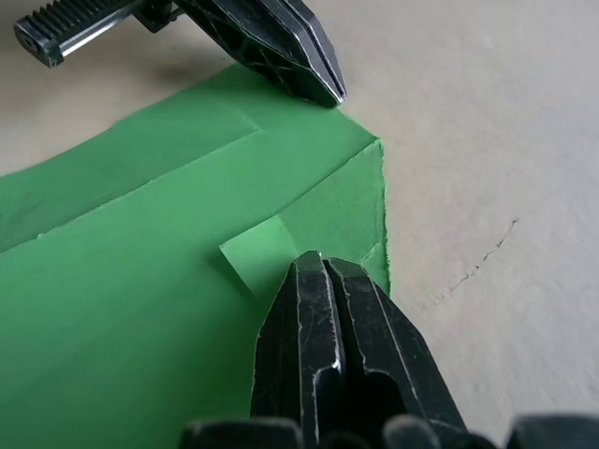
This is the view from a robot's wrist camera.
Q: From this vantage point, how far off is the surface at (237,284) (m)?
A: 0.105 meters
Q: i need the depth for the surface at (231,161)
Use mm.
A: 132 millimeters
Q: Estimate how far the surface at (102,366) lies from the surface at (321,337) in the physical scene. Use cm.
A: 6.8 centimeters
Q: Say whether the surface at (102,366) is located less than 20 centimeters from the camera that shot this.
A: yep
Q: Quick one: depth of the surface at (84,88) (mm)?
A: 152 millimeters
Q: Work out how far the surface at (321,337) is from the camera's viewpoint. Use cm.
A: 6.2 centimeters
